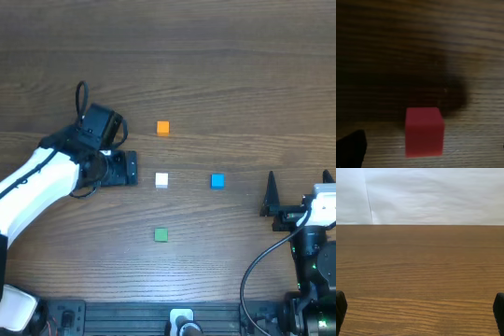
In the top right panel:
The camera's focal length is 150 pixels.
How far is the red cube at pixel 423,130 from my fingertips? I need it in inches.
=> about 0.4 in
